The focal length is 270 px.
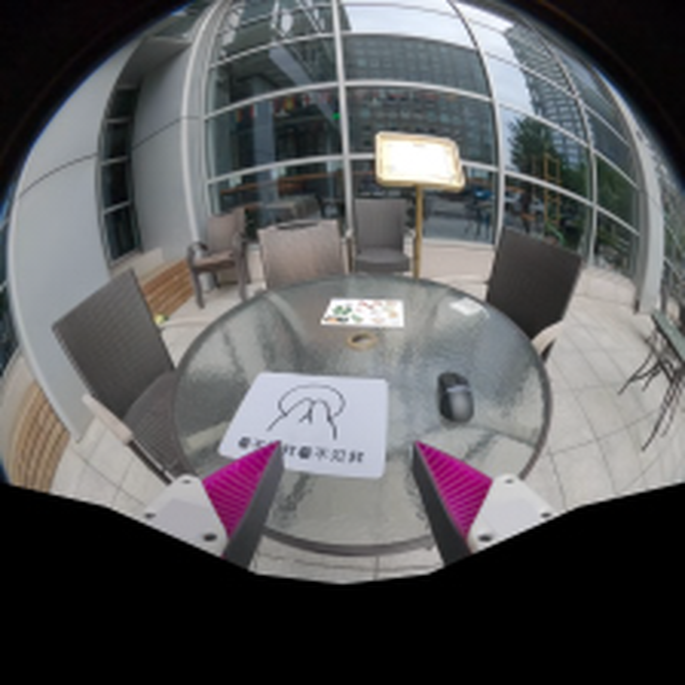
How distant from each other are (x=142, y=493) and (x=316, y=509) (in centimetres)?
139.3

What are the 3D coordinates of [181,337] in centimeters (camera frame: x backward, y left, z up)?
(-221.7, 153.3, 3.6)

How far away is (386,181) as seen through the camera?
1.075 metres

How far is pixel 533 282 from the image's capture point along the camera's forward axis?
105.7 cm

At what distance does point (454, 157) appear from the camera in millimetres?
1024

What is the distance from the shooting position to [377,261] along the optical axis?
230.9 cm

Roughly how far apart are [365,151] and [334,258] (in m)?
1.840

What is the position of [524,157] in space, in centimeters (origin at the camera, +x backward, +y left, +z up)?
(-204.6, -223.9, 227.4)

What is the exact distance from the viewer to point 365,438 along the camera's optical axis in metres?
0.402

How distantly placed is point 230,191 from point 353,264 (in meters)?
2.190

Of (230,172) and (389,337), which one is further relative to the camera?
(230,172)

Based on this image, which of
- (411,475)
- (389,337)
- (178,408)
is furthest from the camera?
(389,337)

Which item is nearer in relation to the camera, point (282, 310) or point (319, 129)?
point (282, 310)

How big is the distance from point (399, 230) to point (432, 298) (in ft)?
6.840

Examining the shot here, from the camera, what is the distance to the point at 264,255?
1486mm

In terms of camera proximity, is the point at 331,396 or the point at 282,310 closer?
the point at 331,396

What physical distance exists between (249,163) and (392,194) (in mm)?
1859

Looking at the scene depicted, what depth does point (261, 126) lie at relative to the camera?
2.383 meters

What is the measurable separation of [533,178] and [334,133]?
244.0cm

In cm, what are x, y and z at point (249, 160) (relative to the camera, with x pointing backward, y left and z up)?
(-266.0, 119.3, 230.3)

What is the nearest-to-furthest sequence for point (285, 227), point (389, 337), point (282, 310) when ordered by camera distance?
point (389, 337) → point (282, 310) → point (285, 227)

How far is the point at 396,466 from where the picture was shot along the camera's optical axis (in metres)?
0.357

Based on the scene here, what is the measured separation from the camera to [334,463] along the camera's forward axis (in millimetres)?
369
